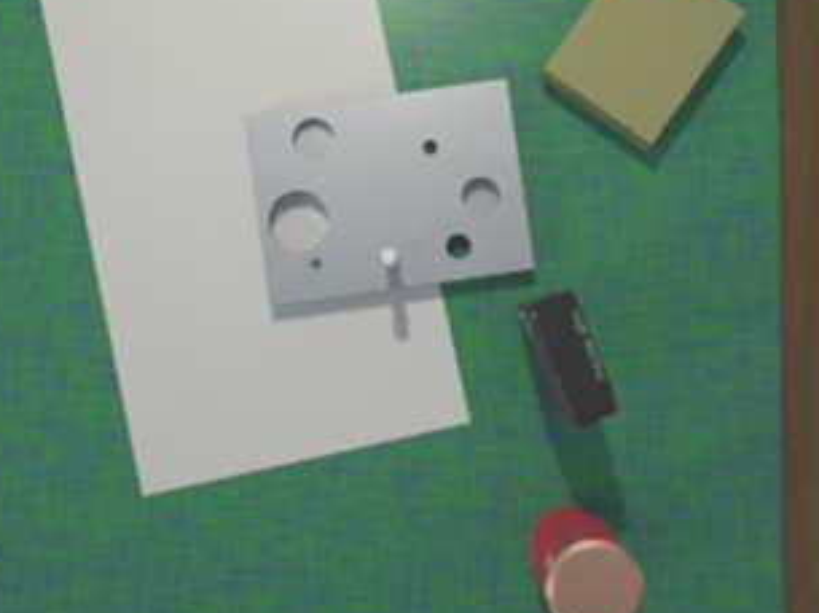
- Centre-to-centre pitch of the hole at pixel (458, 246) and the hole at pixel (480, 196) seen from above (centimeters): 4
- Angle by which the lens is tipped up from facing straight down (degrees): 1
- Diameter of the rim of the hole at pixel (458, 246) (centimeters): 2
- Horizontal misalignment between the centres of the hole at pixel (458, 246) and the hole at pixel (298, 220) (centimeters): 13
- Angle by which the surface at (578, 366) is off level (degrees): 0
